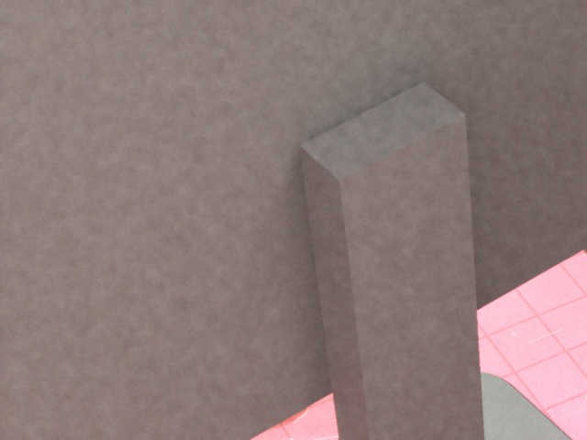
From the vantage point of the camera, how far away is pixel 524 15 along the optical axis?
72.9cm

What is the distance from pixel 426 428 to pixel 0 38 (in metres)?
0.274

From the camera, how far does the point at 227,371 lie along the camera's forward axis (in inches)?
29.14

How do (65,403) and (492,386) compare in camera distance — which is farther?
(492,386)

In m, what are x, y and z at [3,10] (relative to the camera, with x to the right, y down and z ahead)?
(-0.088, -0.063, 0.593)

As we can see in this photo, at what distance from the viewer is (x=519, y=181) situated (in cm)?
78.0

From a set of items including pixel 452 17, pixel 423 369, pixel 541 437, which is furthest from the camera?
pixel 541 437

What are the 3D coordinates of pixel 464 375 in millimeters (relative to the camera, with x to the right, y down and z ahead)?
(68, 62, 782)

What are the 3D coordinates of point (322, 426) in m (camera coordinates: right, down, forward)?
(0.014, 0.103, 0.971)

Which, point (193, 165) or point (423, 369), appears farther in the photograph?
point (423, 369)

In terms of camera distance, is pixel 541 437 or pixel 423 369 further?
pixel 541 437

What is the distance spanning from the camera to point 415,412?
77.6 centimetres

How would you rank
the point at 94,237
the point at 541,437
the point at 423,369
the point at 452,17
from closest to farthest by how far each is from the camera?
the point at 94,237 < the point at 452,17 < the point at 423,369 < the point at 541,437

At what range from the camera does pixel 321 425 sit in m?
0.971

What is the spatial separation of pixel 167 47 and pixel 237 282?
0.374ft

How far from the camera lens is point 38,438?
70.0 centimetres

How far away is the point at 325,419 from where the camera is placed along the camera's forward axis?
3.195ft

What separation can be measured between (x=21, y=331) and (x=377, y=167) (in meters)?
0.136

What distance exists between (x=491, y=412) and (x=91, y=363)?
1.017 feet

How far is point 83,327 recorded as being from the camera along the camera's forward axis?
68.4 cm

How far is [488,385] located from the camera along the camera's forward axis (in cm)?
96.6

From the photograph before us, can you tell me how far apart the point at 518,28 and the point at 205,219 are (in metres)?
0.141

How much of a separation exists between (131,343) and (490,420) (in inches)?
11.64
